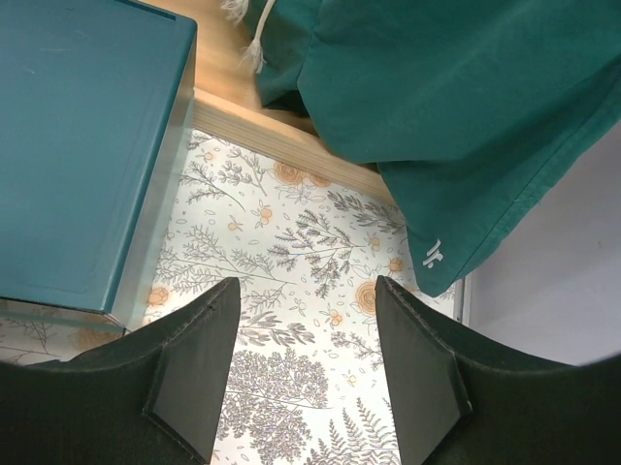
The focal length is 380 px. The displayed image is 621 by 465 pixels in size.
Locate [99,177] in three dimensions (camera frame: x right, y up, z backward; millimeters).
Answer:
(-132, 37, -236)

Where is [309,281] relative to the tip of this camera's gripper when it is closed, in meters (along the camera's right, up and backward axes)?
(-0.001, -0.031, -0.278)

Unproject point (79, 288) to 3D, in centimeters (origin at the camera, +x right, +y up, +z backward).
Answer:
(-13.0, -2.9, -21.1)

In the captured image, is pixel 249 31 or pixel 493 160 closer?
pixel 493 160

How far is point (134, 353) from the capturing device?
0.247 feet

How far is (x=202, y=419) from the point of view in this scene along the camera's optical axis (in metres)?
0.098

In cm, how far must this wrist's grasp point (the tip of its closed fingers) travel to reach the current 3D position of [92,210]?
15.6

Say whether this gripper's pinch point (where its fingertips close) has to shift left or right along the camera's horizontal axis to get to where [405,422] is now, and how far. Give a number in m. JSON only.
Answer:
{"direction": "right", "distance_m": 0.027}

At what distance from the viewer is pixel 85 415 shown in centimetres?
5.3

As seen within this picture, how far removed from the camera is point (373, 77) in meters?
0.327

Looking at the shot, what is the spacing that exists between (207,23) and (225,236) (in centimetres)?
29.0

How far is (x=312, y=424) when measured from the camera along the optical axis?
1.241 feet

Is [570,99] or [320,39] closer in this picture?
[570,99]

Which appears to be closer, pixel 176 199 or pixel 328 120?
pixel 328 120

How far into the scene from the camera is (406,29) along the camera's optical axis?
0.276 m

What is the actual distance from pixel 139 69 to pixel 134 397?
27.1 centimetres

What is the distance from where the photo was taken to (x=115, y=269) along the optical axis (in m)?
0.221

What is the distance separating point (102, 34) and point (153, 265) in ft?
0.634

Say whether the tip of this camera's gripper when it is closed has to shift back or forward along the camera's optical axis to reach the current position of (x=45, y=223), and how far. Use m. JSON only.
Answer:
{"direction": "forward", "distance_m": 0.069}

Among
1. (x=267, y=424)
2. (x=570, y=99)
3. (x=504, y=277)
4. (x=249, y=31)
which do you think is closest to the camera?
(x=570, y=99)

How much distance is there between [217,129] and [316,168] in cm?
12.3

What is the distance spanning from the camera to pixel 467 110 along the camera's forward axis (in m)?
0.269

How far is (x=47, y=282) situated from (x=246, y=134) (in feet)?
0.902

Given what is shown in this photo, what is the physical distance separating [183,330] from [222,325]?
2.9cm

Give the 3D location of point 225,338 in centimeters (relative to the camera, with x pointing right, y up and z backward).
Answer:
(-2.7, -3.3, -12.2)

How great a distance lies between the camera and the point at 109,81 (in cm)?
25.9

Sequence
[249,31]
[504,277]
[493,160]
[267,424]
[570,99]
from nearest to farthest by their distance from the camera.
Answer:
[570,99] → [493,160] → [267,424] → [249,31] → [504,277]
